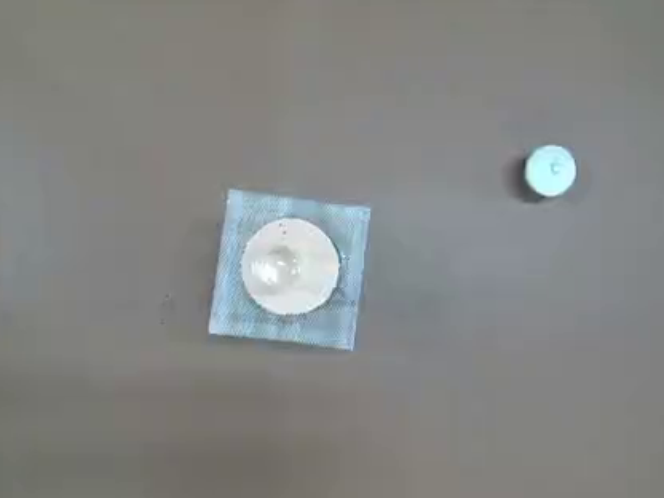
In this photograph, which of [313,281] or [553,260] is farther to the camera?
[553,260]

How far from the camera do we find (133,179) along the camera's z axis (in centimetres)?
67.7

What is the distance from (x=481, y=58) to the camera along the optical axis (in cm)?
68.1

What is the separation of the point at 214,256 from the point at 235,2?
27.5 cm

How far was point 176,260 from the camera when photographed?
0.669 metres

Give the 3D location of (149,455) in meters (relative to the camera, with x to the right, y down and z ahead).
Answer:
(-0.197, 0.223, 0.653)

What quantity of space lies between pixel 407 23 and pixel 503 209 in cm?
22.6

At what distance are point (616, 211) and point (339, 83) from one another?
1.083ft

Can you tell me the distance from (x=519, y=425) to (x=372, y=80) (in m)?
0.404

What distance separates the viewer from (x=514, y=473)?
644mm

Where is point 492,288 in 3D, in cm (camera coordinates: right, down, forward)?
(17.3, 4.3, 66.1)

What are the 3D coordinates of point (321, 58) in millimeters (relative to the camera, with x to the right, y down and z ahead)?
(-11, -204, 684)

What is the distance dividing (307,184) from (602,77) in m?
0.340

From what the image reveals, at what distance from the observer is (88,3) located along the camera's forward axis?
0.693 meters

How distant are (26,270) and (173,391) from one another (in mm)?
205

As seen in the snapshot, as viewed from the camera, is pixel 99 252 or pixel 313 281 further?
pixel 99 252

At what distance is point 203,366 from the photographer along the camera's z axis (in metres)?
0.660

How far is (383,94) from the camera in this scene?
0.680 meters

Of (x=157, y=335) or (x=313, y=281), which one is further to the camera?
(x=157, y=335)

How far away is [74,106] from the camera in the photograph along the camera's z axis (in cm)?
68.4

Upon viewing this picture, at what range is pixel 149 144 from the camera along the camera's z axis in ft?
2.230
